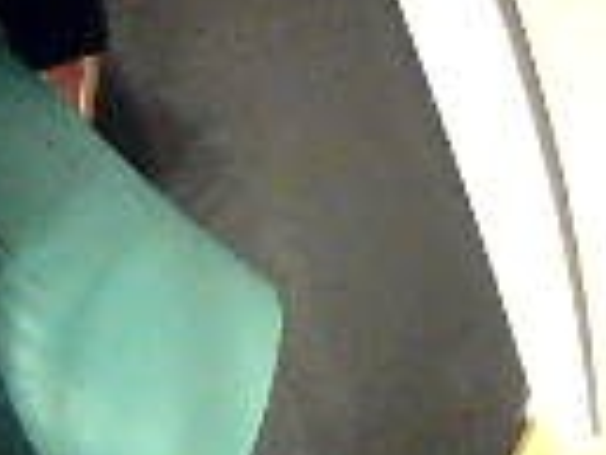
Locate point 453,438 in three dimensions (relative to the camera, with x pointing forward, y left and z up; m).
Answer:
(0.499, -0.223, -0.357)

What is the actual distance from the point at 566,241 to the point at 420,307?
28.8cm

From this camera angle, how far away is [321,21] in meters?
0.390

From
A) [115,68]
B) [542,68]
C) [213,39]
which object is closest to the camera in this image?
[115,68]

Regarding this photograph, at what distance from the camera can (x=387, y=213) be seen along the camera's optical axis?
44.0 cm

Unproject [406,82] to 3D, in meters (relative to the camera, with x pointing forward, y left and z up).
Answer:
(0.469, -0.140, 0.211)

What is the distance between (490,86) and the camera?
1.517ft

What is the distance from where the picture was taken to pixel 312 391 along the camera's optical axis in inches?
14.51

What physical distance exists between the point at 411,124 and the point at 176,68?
0.314 meters

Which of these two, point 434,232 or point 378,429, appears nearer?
point 378,429

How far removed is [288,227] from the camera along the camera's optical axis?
0.364 metres

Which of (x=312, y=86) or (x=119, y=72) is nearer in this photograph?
(x=119, y=72)

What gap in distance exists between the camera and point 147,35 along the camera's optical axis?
0.952ft

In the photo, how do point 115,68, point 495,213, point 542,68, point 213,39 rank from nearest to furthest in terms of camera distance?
point 115,68 → point 213,39 → point 542,68 → point 495,213

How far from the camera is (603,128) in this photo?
1.114ft

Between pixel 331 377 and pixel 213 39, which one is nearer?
pixel 213 39

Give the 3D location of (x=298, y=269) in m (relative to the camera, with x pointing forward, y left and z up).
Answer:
(0.369, 0.006, -0.043)

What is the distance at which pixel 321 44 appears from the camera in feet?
1.284

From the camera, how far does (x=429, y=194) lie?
48.7cm

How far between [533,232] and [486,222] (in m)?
0.093

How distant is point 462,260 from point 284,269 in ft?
1.050

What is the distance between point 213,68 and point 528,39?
40.9cm

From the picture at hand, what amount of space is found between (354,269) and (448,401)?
29.0 cm
